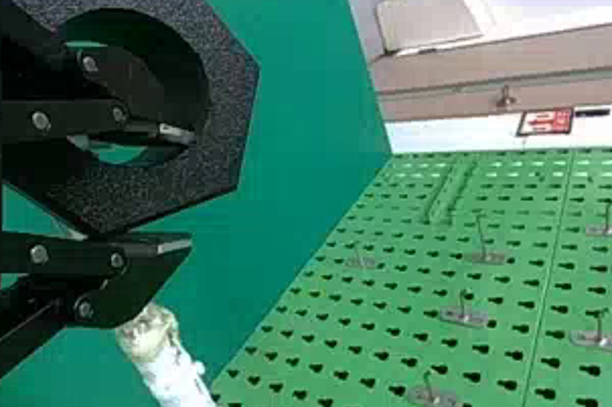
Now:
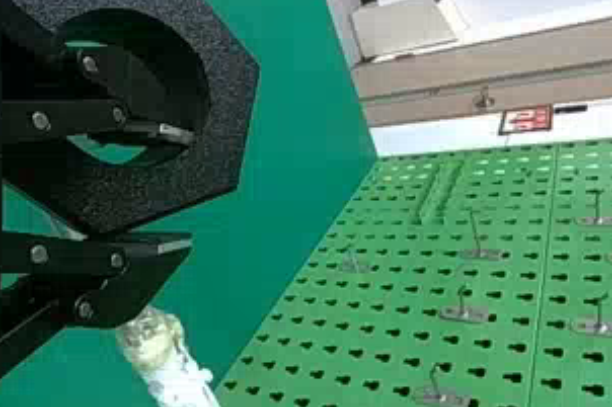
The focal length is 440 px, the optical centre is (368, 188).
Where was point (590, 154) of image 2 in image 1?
[607, 162]
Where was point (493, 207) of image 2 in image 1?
[502, 211]
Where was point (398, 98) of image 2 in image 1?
[417, 93]
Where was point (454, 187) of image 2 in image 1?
[466, 188]
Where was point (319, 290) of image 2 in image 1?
[324, 285]
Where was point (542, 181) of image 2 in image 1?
[554, 186]
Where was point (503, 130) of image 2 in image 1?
[521, 132]
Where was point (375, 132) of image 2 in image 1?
[391, 128]
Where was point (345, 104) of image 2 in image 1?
[359, 101]
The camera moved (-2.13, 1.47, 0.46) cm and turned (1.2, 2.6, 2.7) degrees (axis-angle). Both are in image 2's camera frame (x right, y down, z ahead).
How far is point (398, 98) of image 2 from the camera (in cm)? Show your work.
In image 1: (417, 93)
Lens distortion: small
Without the rotation = (417, 93) rotated by (-1.2, -2.6, -2.7) degrees = (392, 101)
Disparity in x = 392 - 398 = -6 px, too small to triangulate
Depth by eye: about 200.4 cm
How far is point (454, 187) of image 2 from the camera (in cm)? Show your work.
In image 1: (466, 188)
Lens distortion: small
Without the rotation = (466, 188) rotated by (-1.2, -2.6, -2.7) degrees = (445, 193)
Disparity in x = 445 - 454 = -9 px, too small to triangulate
Depth by eye: about 104.0 cm
